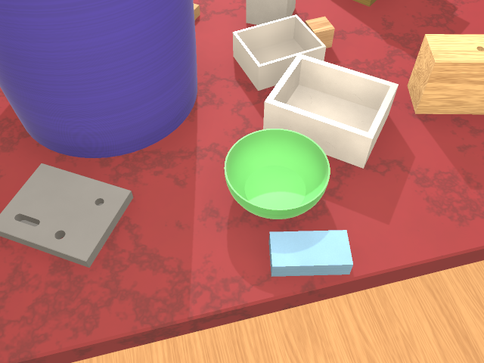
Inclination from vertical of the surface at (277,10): 0°
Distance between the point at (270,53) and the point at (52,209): 12.2 in
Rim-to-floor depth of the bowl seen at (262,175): 1.3 in
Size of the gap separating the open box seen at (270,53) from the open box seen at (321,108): 0.3 in
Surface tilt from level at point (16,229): 0°
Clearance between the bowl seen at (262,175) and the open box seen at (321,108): 0.7 in
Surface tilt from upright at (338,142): 0°
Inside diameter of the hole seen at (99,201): 0.3 in
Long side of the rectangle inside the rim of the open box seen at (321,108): 3.8 in
